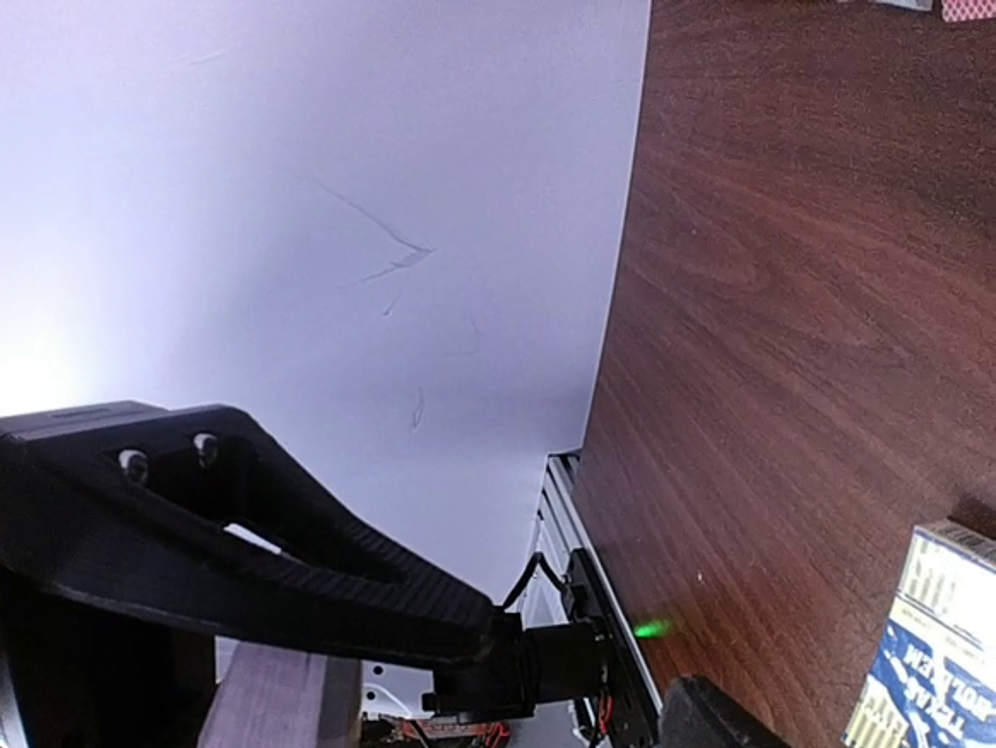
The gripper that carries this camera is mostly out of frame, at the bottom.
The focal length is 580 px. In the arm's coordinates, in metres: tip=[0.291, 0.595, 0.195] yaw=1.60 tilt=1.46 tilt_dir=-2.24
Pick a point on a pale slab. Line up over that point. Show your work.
Pale slab: pixel (260, 738)
Going straight down, the gripper lands at: (466, 717)
Offset right in the image ≈ 0.024 m, ignoring height (the point only appears left of the landing spot because of the viewpoint)
Offset up in the image ≈ 0.003 m
Image right, in the arm's axes = (cos(yaw), sin(yaw)) = (cos(1.60), sin(1.60)) = (-0.029, 1.000)
Image up, in the arm's axes = (-sin(yaw), cos(yaw)) = (-1.000, -0.029)
Move = offset right * image right + offset up * image up = 0.024 * (-0.029, 1.000) + 0.003 * (-1.000, -0.029) = (-0.004, 0.024) m
Goal = tip + move = (0.291, 0.595) + (-0.004, 0.024) = (0.287, 0.619) m
Distance to move = sqrt((-0.004)^2 + 0.024^2) = 0.024 m
Lined up before moving (within 0.02 m)? 0.024 >= 0.02, so no
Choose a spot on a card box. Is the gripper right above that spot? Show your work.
Card box: pixel (928, 685)
Going straight down, the gripper lands at: (466, 717)
Offset right in the image ≈ -0.024 m, ignoring height (the point only appears right of the landing spot because of the viewpoint)
Offset up in the image ≈ -0.025 m, ignoring height (the point only appears above the landing spot because of the viewpoint)
Image right, in the arm's axes = (cos(yaw), sin(yaw)) = (cos(1.60), sin(1.60)) = (-0.029, 1.000)
Image up, in the arm's axes = (-sin(yaw), cos(yaw)) = (-1.000, -0.029)
Move = offset right * image right + offset up * image up = -0.024 * (-0.029, 1.000) + (-0.025) * (-1.000, -0.029) = (0.026, -0.023) m
Goal = tip + move = (0.291, 0.595) + (0.026, -0.023) = (0.317, 0.572) m
Distance to move = sqrt(0.026^2 + (-0.023)^2) = 0.035 m
Lined up (within 0.02 m)? 0.035 >= 0.02, so no
